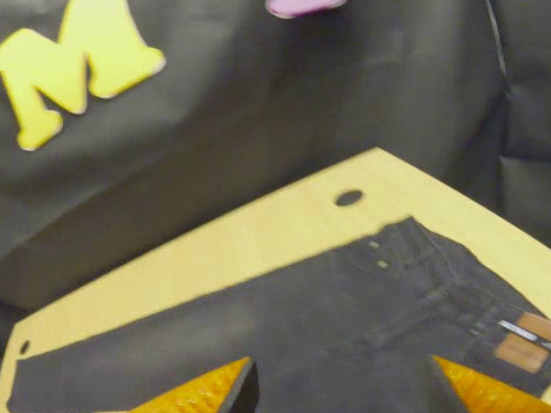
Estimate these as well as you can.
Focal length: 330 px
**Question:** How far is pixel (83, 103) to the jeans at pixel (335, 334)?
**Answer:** 667 millimetres

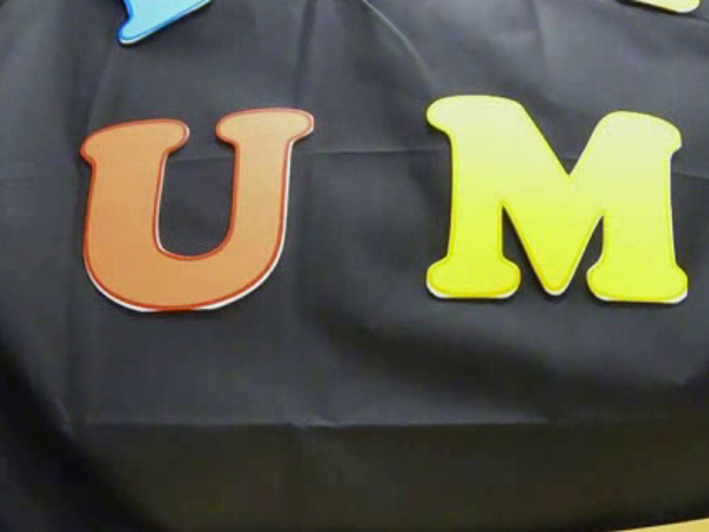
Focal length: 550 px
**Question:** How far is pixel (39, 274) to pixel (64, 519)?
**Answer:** 361 millimetres

